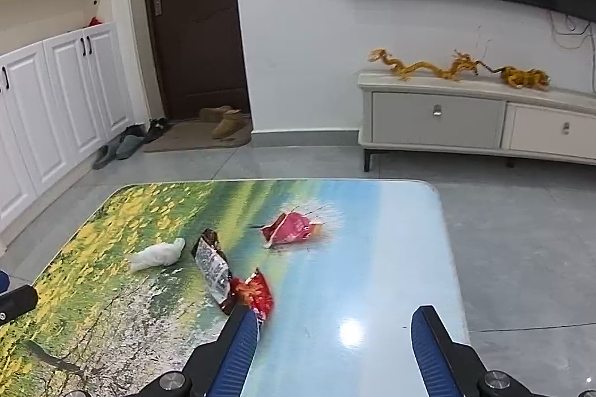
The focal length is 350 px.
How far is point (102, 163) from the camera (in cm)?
186.1
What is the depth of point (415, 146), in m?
1.455
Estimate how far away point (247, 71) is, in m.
1.628
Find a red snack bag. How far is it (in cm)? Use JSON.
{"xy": [290, 227], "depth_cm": 41.0}
